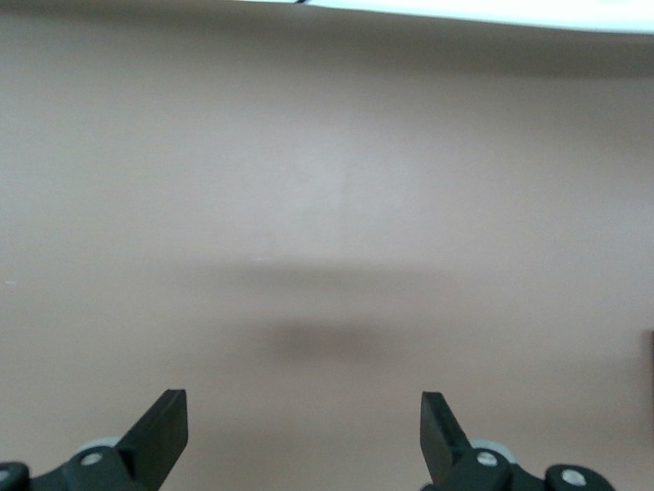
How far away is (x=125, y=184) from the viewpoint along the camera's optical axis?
18.36 inches

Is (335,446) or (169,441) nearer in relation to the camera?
(169,441)

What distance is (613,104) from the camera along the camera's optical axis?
46.9cm

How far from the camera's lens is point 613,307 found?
0.48 meters

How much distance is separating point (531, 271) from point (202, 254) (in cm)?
40.0

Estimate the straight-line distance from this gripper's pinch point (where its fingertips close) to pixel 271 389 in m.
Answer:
0.35

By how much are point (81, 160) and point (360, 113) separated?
1.094 feet

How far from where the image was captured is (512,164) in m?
0.47

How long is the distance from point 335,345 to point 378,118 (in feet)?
0.91

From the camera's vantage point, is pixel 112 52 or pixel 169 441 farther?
pixel 112 52

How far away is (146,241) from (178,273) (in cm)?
5.3

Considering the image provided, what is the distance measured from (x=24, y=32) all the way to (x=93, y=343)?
0.37m

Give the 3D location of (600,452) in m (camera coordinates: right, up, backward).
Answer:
(0.347, -0.260, -0.504)

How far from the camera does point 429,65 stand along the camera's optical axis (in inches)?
18.26

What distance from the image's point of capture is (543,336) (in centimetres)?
49.0

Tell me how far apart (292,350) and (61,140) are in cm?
36.9

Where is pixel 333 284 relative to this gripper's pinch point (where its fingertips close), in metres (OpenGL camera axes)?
(0.014, 0.020, -0.315)

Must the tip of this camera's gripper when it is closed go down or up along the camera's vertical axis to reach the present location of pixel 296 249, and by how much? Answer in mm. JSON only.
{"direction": "up", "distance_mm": 63}

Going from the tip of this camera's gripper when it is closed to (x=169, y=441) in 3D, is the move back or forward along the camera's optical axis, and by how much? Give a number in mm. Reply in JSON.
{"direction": "back", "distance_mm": 30}

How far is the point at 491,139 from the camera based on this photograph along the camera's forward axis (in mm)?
470

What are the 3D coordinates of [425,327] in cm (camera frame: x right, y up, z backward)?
(11.7, -9.6, -48.6)

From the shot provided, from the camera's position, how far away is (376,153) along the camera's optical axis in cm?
46.9

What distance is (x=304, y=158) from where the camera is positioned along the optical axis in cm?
46.7

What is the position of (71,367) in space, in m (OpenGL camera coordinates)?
(-0.319, -0.145, -0.482)
